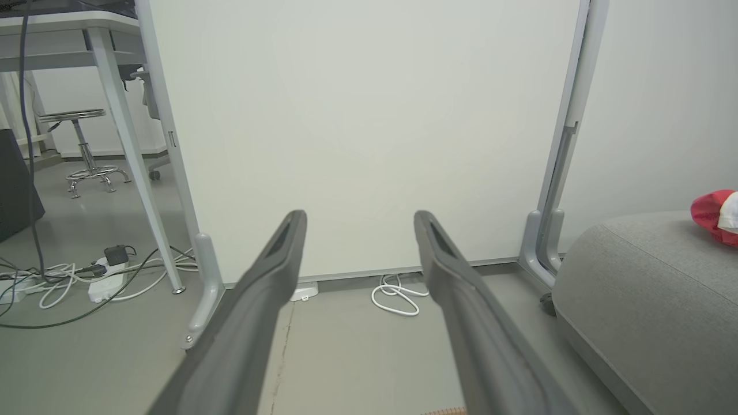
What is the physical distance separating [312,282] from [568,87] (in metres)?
0.905

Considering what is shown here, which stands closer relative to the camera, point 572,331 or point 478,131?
point 572,331

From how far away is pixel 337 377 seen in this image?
2.082 ft

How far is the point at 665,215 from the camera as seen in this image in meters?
0.554

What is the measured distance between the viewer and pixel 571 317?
600mm

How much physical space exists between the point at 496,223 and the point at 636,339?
44.1cm

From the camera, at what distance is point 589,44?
2.252 ft

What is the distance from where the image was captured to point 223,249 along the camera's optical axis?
2.558 ft

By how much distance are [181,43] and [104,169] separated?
2.539 metres

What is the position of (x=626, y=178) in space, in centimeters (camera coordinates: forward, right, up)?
(85.1, 80.0, 6.2)

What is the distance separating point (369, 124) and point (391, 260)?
412mm

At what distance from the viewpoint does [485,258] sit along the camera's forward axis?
0.906 metres

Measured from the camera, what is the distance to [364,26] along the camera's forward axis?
61.4 centimetres

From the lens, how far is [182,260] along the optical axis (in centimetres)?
106.7

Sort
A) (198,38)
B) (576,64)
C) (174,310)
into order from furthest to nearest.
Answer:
1. (174,310)
2. (576,64)
3. (198,38)

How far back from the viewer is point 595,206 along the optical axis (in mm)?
880

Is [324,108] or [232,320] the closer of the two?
[232,320]

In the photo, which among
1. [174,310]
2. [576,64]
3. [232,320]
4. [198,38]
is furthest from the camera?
[174,310]

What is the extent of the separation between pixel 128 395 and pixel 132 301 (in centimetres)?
36.2

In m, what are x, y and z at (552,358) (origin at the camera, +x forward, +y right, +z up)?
(0.656, 0.438, -0.383)

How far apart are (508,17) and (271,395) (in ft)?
3.263

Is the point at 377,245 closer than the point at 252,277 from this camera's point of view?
No

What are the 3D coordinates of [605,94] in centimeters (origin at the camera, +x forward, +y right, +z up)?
(73.9, 63.8, 27.9)
